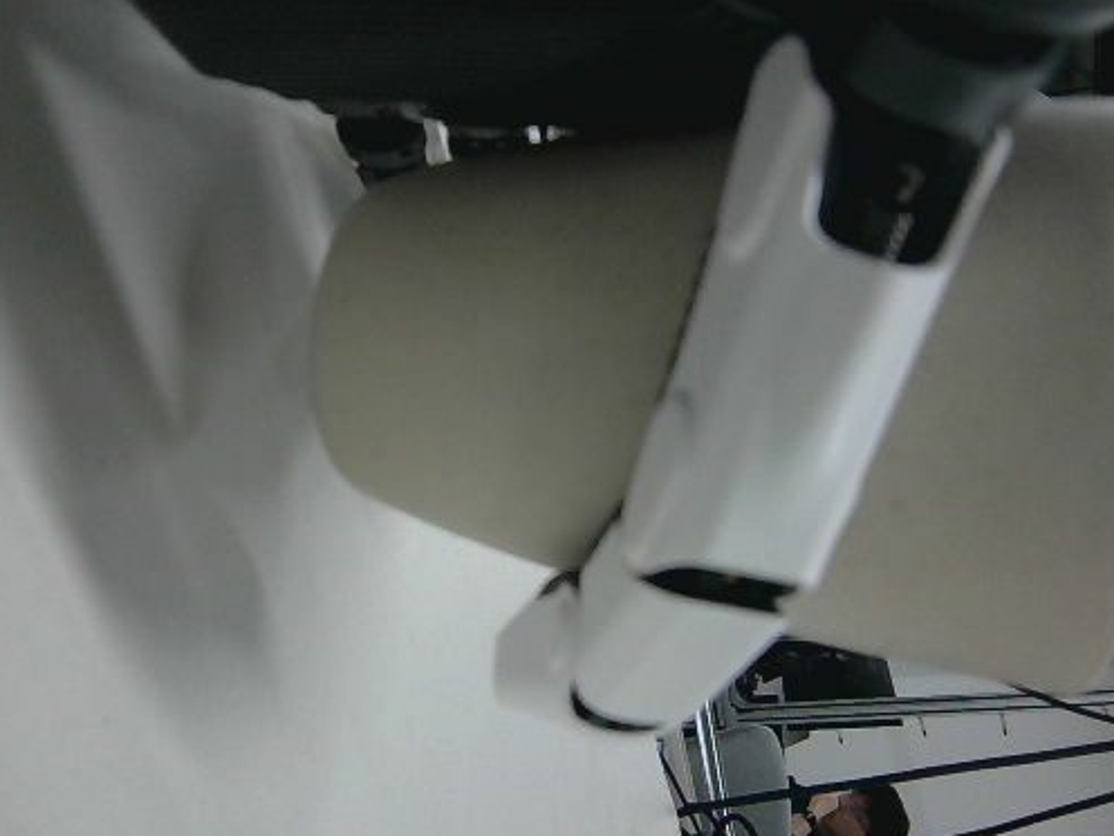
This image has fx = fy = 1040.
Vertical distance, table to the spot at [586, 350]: 3 in
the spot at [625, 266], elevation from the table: 3 in
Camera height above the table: 3 in
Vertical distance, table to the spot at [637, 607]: 3 in
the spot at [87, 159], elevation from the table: 0 in
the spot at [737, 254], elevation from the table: 3 in
